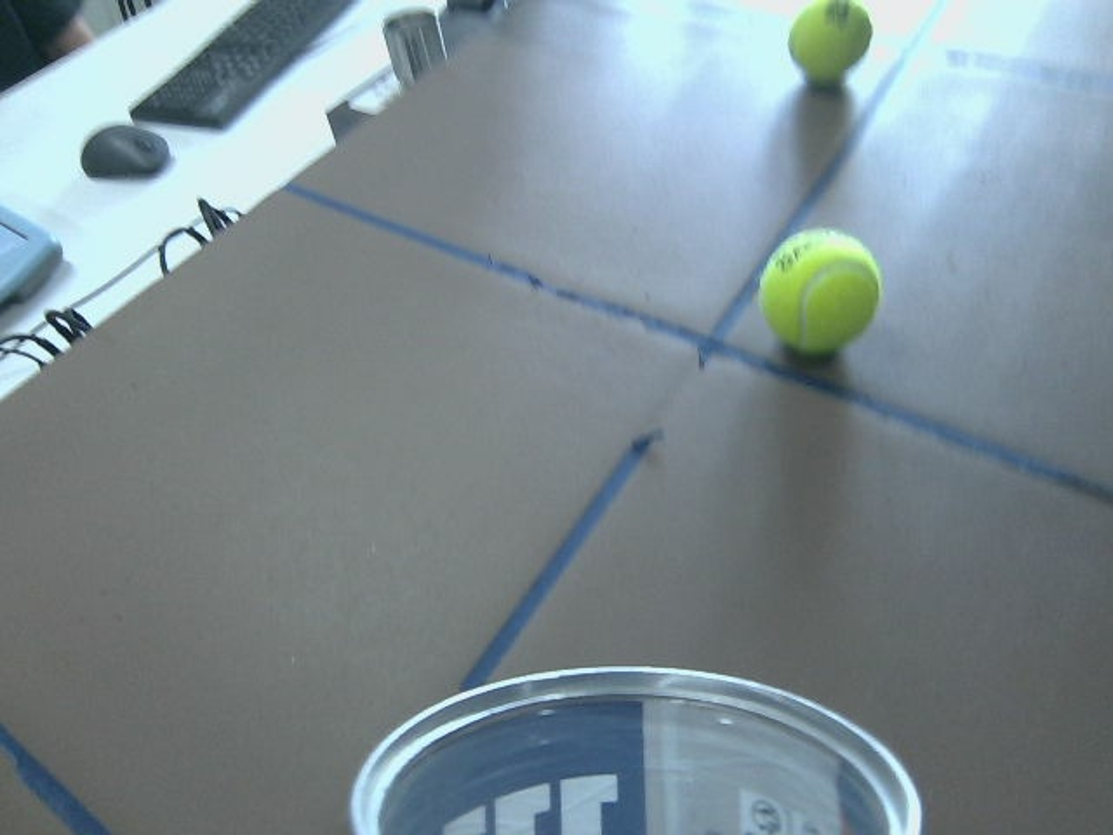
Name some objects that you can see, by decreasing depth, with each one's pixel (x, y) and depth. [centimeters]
- black keyboard: [235, 65], 104.3 cm
- black computer mouse: [124, 150], 91.8 cm
- silver metal can: [414, 40], 82.8 cm
- yellow tennis ball: [828, 37], 66.3 cm
- yellow tennis ball: [819, 289], 45.9 cm

